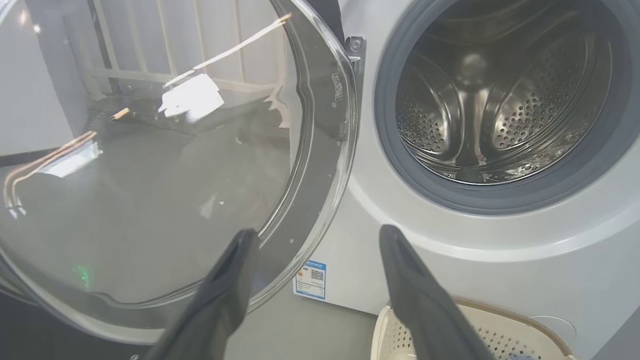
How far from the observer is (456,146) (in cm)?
72.9

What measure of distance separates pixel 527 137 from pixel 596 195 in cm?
30.4

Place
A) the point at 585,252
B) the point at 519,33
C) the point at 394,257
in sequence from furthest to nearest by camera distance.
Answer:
the point at 519,33, the point at 585,252, the point at 394,257

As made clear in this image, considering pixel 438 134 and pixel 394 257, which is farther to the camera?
pixel 438 134

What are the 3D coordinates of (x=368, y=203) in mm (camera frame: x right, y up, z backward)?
(79, -39, -501)

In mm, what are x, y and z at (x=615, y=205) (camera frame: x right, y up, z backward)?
(392, -33, -389)

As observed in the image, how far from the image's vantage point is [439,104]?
0.69 metres

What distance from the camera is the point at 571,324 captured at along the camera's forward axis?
0.48 m

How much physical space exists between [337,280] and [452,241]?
0.738ft

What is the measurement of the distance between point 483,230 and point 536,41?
0.40 metres

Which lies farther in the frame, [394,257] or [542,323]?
[542,323]

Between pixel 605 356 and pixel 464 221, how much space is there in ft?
1.43

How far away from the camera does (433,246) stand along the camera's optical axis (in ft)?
1.63

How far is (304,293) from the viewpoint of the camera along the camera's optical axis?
644mm

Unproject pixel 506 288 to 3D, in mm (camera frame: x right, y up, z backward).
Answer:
(300, -177, -487)

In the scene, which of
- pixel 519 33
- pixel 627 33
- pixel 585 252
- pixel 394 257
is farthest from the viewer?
pixel 519 33

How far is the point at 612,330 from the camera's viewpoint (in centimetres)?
46.5

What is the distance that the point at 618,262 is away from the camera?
1.346 ft

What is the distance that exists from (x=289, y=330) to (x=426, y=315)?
59.1 cm

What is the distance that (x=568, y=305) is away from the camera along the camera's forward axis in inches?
18.41

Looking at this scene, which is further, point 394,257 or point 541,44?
point 541,44

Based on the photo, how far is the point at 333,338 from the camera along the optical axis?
1.918ft

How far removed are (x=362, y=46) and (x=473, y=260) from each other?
1.190 feet
